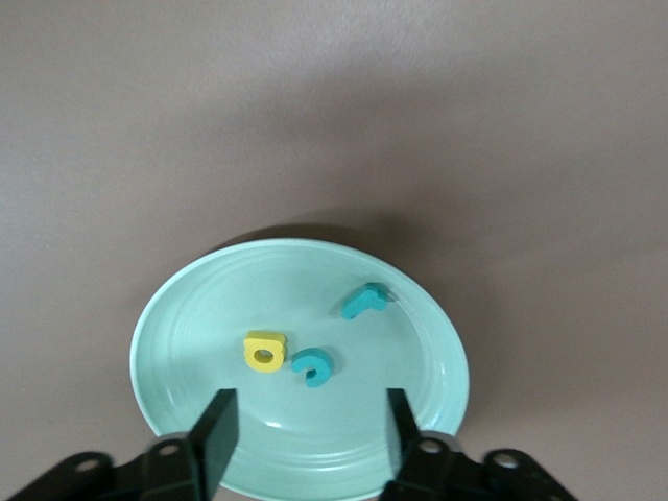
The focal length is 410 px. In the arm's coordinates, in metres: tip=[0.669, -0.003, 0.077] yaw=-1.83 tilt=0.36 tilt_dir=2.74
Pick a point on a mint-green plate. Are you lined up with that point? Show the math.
Mint-green plate: at (311, 443)
Spot straight below the gripper: (326, 304)
Error right in the image ~ -0.013 m
Error up in the image ~ -0.109 m
Image right, in the arm's axes = (cos(yaw), sin(yaw)) = (cos(-1.83), sin(-1.83)) = (-0.256, -0.967)
Image up, in the arm's axes = (-sin(yaw), cos(yaw)) = (0.967, -0.256)
Move = error right * image right + error up * image up = -0.013 * (-0.256, -0.967) + (-0.109) * (0.967, -0.256) = (-0.102, 0.040) m
Goal = tip + move = (0.669, -0.003) + (-0.102, 0.040) = (0.567, 0.037) m
Length of the move = sqrt((-0.102)**2 + 0.040**2) = 0.110 m
Lined up (within 0.02 m)? 0.110 >= 0.02, so no
